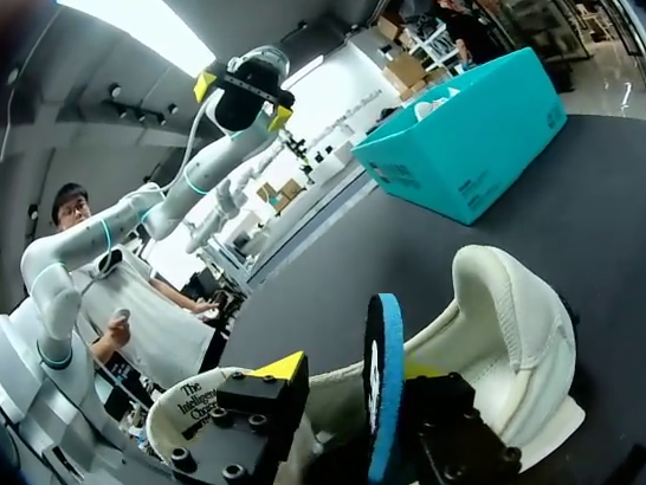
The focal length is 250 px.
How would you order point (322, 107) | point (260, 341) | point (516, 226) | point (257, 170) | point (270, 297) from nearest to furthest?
1. point (516, 226)
2. point (260, 341)
3. point (270, 297)
4. point (257, 170)
5. point (322, 107)

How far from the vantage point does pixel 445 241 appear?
287 millimetres

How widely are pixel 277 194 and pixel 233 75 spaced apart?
4.327 metres

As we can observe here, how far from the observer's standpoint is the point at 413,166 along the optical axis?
0.960 feet

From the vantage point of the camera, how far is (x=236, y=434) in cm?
5.5

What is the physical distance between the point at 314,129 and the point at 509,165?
4488 mm

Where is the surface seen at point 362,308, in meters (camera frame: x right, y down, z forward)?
(0.052, 0.086, 0.317)

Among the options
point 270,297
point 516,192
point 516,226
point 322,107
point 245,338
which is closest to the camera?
point 516,226

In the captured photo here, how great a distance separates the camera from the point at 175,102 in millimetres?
3029

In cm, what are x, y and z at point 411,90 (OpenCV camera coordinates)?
(85.3, -159.0, 209.9)

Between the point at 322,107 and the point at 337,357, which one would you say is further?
the point at 322,107

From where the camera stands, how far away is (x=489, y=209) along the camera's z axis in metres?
0.258

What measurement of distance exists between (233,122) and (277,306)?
1.377ft

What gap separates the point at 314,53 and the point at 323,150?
7.248 ft

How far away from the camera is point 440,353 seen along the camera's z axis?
0.397ft

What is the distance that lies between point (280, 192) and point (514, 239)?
4.497 meters

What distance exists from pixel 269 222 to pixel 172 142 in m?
2.379

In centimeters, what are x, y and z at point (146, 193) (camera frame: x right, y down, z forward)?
(-51.0, -15.0, 57.3)

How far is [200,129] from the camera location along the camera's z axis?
4187mm

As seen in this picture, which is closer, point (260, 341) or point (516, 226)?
point (516, 226)

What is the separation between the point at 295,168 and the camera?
4.387m

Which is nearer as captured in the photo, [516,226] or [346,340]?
[516,226]

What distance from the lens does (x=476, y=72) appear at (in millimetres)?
340
